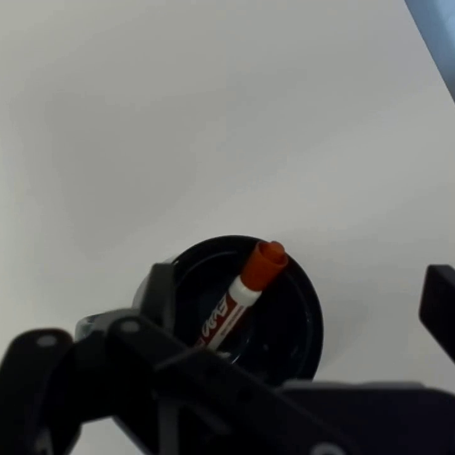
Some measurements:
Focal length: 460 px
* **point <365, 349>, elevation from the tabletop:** 0.0 inches
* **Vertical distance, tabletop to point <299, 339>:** 3.5 inches
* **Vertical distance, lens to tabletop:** 12.9 inches
